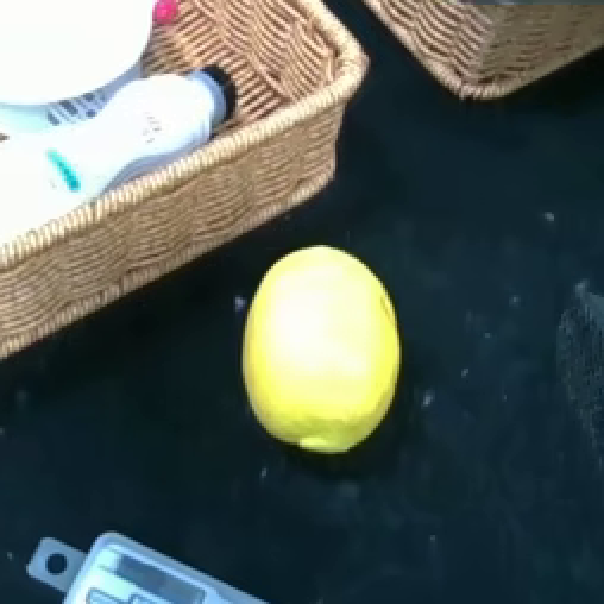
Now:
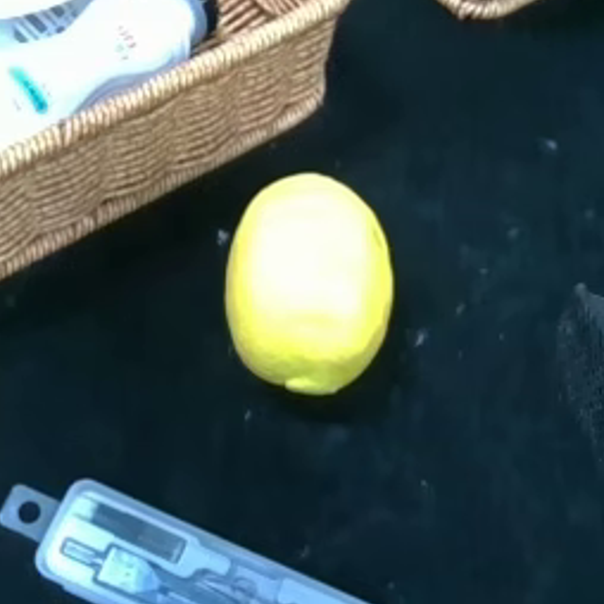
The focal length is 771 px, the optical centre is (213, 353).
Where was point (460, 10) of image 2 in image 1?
[461, 92]
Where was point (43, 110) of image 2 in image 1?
[76, 188]
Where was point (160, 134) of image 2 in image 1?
[182, 209]
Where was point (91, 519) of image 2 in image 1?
[115, 571]
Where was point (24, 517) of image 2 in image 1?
[52, 568]
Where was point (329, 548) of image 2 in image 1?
[342, 600]
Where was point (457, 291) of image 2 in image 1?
[462, 354]
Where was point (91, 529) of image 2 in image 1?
[115, 580]
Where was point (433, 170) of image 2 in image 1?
[438, 240]
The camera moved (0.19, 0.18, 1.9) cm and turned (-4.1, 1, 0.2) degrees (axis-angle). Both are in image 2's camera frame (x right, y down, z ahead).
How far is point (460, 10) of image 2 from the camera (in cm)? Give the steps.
Match in image 1: (461, 92)
Lens distortion: small
Without the rotation = (461, 92) rotated by (4.1, -1, -0.2) degrees = (452, 30)
Parallax in y = 30 - 10 = 20 px
Pixels from centre = 30 - 353 = -323 px
Depth = (focal length * move down - pixels from centre * move ahead) / parallax = (771 * 0.18 - (-323) * 1.9) / 20 = (138.78 - (-613.7)) / 20 = 752.48 / 20 = 37.6 cm
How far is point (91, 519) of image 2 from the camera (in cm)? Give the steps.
Match in image 1: (115, 571)
Lens distortion: small
Without the rotation = (115, 571) rotated by (4.1, -1, -0.2) degrees = (104, 513)
Parallax in x = 104 - 91 = 13 px
Pixels from centre = 104 - 213 = -109 px
Depth = (focal length * move right - pixels from centre * move ahead) / parallax = (771 * 0.19 - (-109) * 1.9) / 13 = (146.49 - (-207.1)) / 13 = 353.59 / 13 = 27.2 cm
